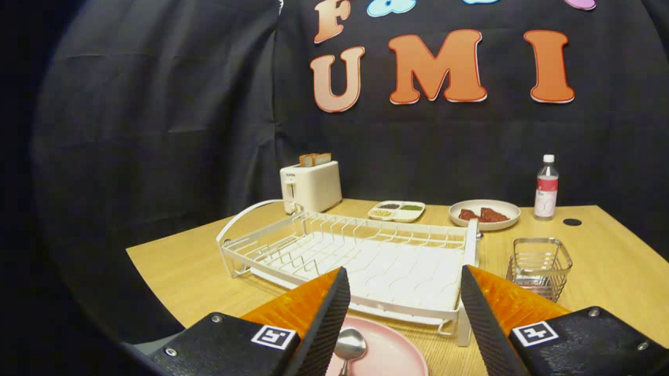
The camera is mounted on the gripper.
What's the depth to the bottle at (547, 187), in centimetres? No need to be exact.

Maybe 46cm.

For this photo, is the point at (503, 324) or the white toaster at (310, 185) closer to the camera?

The point at (503, 324) is closer.

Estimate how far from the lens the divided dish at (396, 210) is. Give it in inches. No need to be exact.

That's 28in.

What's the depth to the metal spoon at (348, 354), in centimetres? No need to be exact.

It's about 22cm away.

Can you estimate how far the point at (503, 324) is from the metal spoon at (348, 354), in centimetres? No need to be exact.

I get 22cm.

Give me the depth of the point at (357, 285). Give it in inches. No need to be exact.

It's roughly 15in from the lens.

